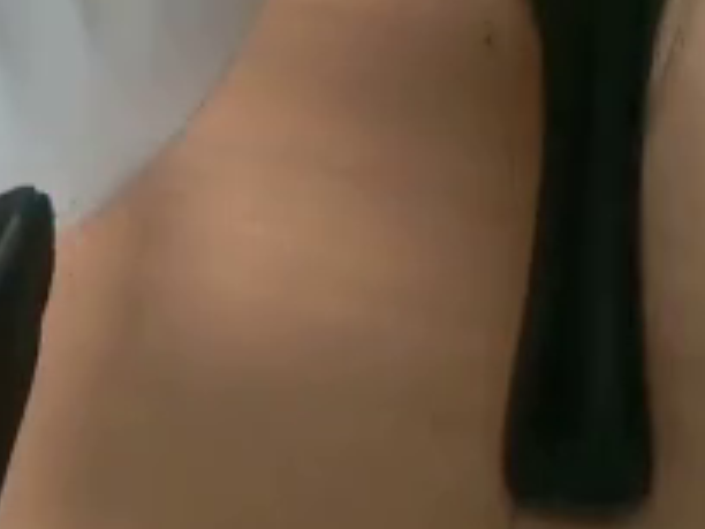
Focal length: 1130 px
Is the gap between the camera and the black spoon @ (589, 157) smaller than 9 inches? yep
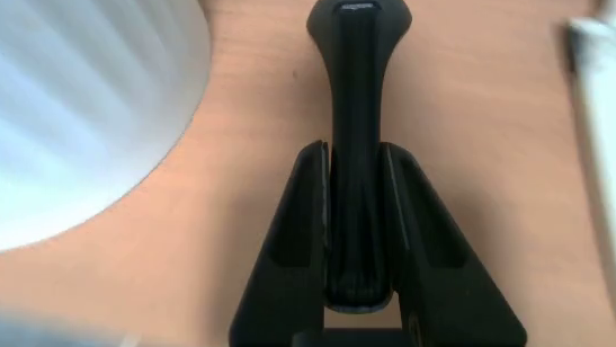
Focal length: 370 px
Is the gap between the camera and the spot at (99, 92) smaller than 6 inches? yep
